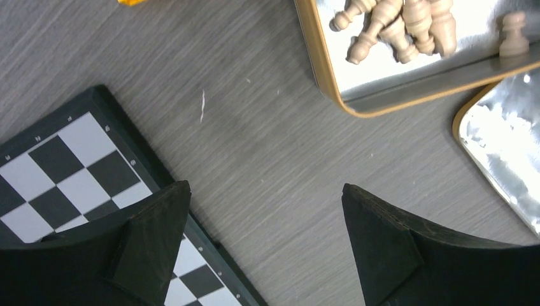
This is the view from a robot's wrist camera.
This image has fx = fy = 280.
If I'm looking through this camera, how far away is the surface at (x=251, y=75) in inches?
8.4in
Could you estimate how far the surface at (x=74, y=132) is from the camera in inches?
8.2in
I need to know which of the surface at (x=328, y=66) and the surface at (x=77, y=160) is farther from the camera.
the surface at (x=77, y=160)
